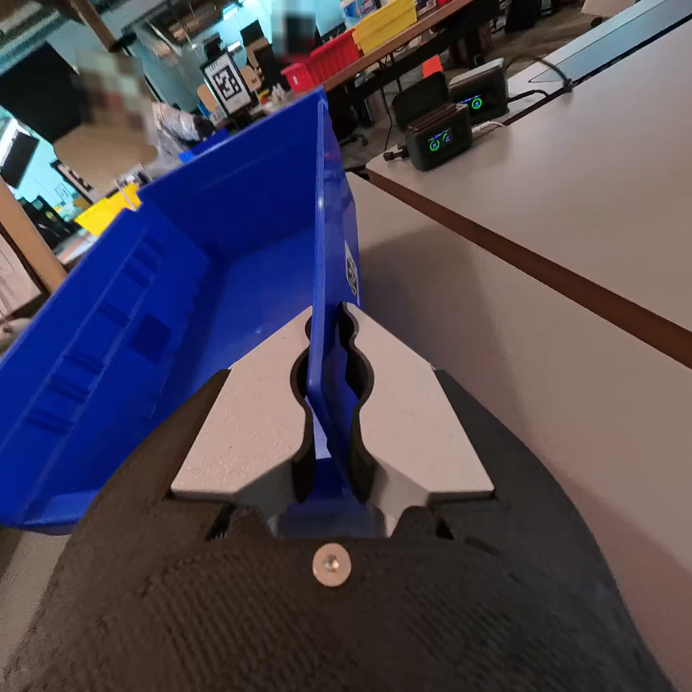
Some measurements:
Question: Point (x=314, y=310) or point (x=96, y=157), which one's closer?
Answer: Point (x=314, y=310)

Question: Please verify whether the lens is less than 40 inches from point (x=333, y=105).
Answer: No

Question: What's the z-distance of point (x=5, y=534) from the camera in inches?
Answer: About 11.1 inches

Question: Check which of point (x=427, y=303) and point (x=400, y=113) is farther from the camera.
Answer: Point (x=400, y=113)

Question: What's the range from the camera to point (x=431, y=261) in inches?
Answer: About 11.7 inches

